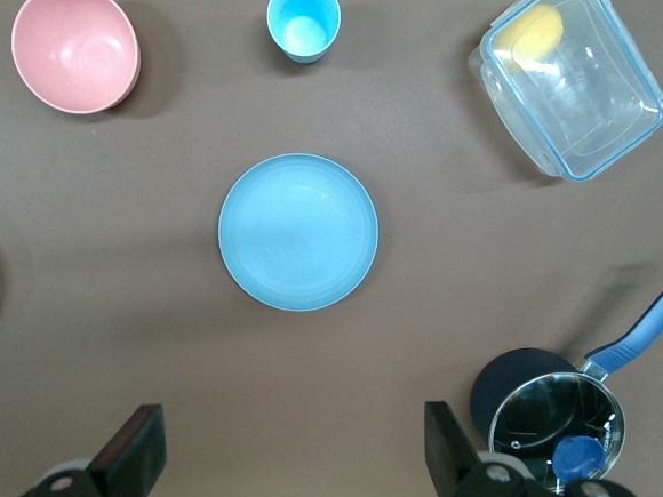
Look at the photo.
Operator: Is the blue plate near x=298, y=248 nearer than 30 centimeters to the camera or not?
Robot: no
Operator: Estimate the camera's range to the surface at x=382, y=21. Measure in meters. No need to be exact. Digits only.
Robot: 0.53
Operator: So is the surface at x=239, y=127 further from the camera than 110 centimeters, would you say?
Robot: no
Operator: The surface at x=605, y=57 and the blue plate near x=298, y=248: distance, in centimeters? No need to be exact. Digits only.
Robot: 42
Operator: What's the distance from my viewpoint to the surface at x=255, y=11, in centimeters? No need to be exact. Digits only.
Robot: 53
